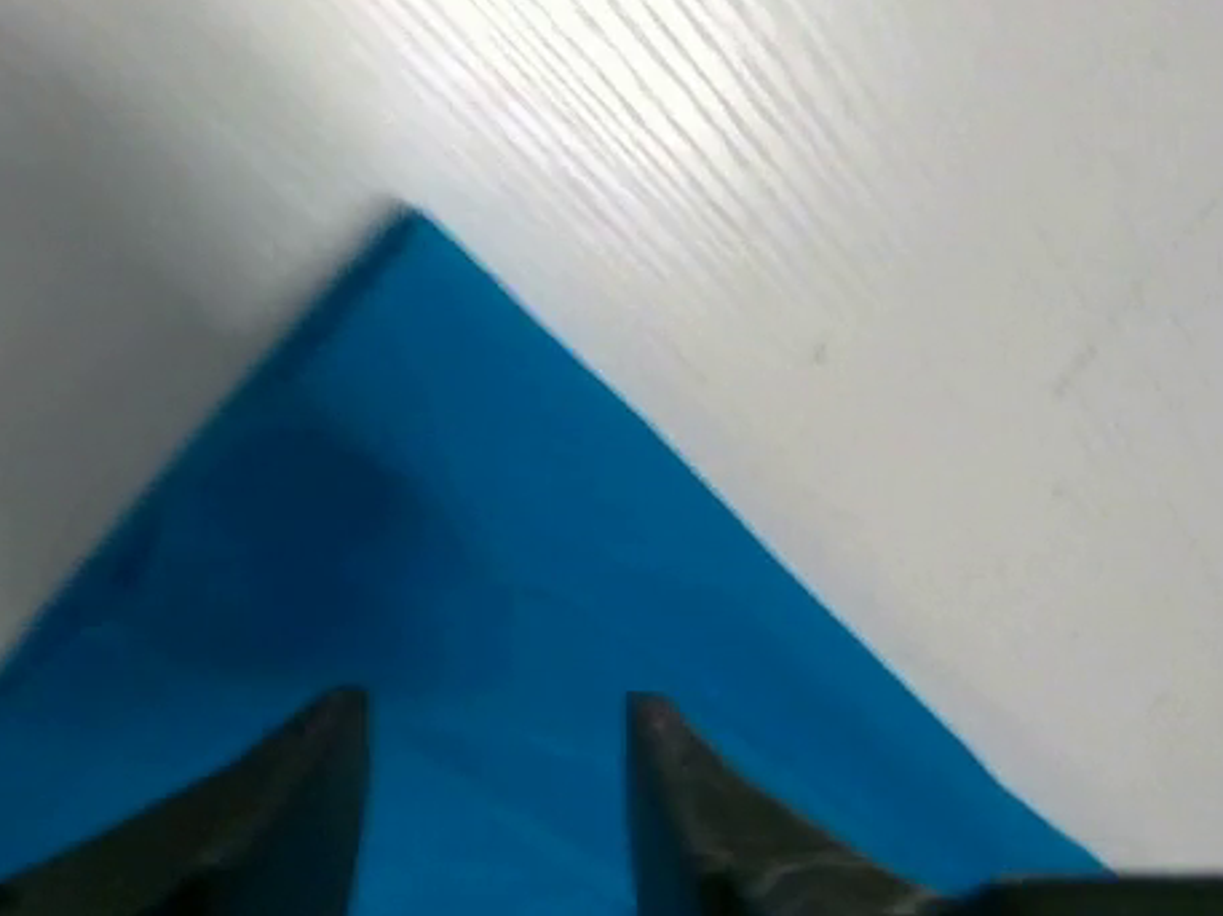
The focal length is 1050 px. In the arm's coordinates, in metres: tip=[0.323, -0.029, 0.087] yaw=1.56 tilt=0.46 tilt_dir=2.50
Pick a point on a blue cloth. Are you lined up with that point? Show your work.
Blue cloth: pixel (424, 515)
Going straight down, the gripper lands at: (403, 501)
Offset right in the image: about 0.004 m
Offset up in the image: about -0.003 m
Image right, in the arm's axes = (cos(yaw), sin(yaw)) = (cos(1.56), sin(1.56)) = (0.011, 1.000)
Image up, in the arm's axes = (-sin(yaw), cos(yaw)) = (-1.000, 0.011)
Move = offset right * image right + offset up * image up = 0.004 * (0.011, 1.000) + (-0.003) * (-1.000, 0.011) = (0.003, 0.004) m
Goal = tip + move = (0.323, -0.029) + (0.003, 0.004) = (0.326, -0.025) m
Length of the move = sqrt(0.003^2 + 0.004^2) = 0.005 m
Lined up (within 0.02 m)? 0.005 < 0.02, so yes
